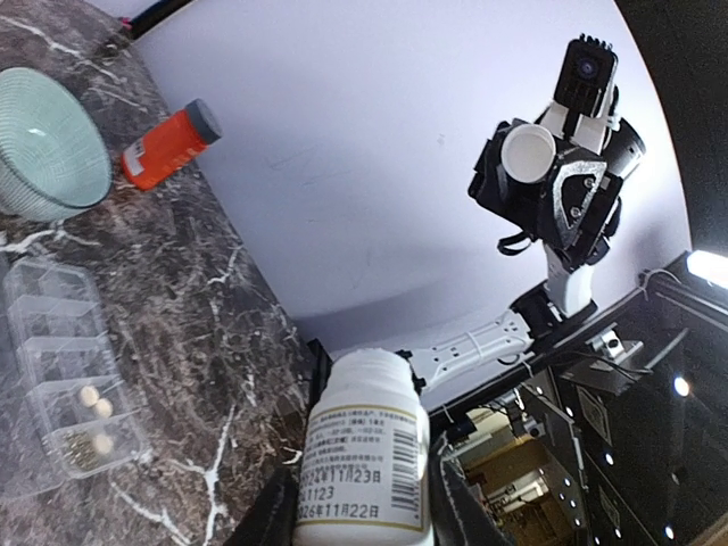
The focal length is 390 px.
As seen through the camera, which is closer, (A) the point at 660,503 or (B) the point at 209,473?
(B) the point at 209,473

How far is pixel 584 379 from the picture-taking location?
2.510 feet

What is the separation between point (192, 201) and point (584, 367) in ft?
2.942

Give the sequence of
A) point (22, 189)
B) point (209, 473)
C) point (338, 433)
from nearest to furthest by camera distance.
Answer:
point (338, 433) < point (22, 189) < point (209, 473)

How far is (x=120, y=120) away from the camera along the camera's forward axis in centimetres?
38.8

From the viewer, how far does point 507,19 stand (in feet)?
2.004

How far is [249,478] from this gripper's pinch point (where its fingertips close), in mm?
268

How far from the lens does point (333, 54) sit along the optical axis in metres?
0.627

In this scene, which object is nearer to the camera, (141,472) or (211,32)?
(141,472)

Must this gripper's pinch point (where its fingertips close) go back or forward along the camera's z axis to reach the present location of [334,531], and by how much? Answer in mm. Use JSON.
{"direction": "back", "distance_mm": 24}

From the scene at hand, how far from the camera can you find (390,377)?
10.2 centimetres

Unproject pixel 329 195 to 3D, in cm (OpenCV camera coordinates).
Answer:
(-4.5, -14.3, 69.5)

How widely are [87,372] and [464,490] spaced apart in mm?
225

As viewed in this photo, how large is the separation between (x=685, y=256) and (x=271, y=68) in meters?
1.051

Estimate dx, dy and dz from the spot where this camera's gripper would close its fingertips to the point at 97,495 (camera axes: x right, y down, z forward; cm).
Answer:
(-14.4, 6.8, 6.7)

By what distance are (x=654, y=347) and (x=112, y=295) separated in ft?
3.032

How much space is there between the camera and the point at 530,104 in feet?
2.167

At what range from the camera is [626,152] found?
265 mm

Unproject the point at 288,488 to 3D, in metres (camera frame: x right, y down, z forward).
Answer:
(-0.016, 0.051, 0.083)

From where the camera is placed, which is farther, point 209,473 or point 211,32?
point 211,32

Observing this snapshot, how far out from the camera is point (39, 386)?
0.159 meters

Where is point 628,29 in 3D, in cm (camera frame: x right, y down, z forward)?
(61.6, -55.1, 60.3)

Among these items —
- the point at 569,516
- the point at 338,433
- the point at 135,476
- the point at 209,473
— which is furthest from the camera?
the point at 569,516

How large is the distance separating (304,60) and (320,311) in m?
0.472

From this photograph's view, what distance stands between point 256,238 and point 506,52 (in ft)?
1.973

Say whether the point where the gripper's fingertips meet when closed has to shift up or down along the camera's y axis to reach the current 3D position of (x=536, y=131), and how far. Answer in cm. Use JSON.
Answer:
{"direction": "up", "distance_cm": 12.3}

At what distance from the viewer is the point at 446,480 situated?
0.079 metres
